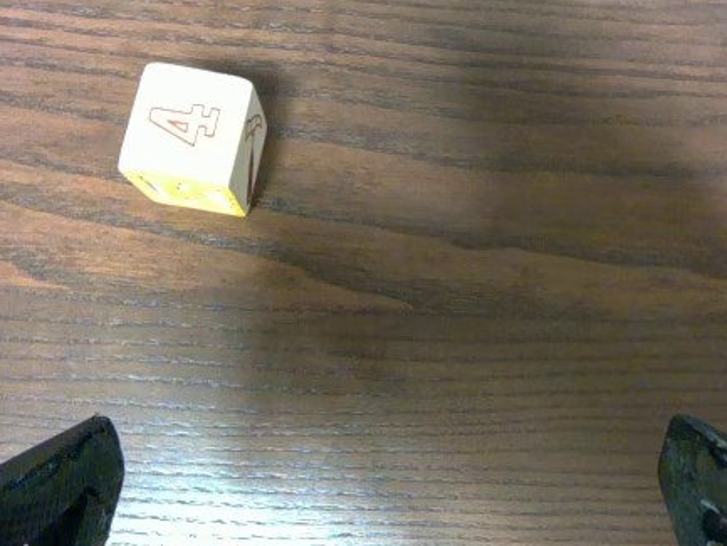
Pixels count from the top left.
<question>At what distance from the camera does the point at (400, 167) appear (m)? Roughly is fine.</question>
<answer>Close to 0.17 m.</answer>
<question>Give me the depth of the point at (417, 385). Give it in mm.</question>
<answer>It's roughly 163 mm from the lens.</answer>
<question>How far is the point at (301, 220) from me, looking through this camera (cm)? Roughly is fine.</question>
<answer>Estimated at 17 cm.</answer>
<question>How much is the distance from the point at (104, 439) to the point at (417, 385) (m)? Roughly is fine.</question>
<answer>0.09 m or so.</answer>
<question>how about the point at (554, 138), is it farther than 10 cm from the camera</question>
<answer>yep</answer>
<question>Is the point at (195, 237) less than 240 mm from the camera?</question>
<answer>yep</answer>
